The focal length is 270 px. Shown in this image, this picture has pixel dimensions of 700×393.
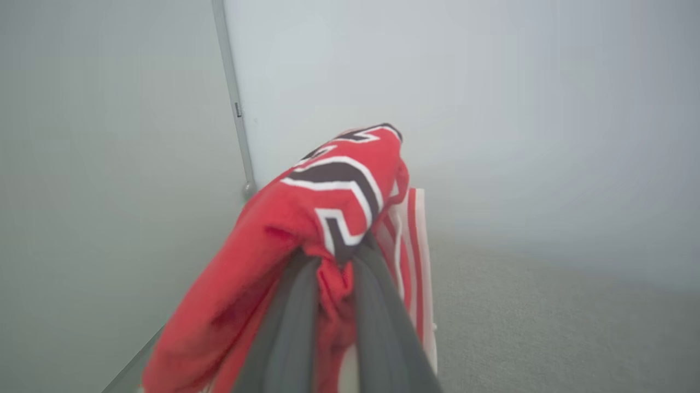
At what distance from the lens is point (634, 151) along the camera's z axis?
0.434 m

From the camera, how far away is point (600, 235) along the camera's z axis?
518 millimetres

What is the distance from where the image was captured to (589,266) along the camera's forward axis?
55.2 centimetres

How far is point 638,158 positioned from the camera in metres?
0.436

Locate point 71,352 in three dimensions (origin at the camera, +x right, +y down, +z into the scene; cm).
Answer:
(-44.7, 27.0, 40.2)

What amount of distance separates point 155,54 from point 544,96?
67.4 cm

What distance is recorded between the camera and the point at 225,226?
704 mm

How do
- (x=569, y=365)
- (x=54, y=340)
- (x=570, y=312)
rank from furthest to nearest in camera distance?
(x=54, y=340), (x=570, y=312), (x=569, y=365)

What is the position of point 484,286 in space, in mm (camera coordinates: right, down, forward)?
(186, 135, 358)

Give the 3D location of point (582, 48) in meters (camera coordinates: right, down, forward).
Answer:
(0.369, -0.219, 0.402)

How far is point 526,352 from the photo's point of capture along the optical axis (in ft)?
0.914

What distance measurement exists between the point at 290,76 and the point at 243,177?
0.998ft

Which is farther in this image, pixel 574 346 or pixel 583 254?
pixel 583 254

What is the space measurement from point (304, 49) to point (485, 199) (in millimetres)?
508

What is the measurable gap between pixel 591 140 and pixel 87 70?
809mm

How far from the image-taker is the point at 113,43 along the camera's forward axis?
389mm

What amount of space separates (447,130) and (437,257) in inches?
10.59

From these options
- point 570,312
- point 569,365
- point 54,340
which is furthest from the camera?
point 54,340

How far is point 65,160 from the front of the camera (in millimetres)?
360

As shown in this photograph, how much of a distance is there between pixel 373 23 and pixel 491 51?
0.715 ft

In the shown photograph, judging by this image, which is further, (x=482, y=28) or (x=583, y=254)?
(x=583, y=254)

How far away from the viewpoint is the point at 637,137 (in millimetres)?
424

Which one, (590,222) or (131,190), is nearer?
(131,190)
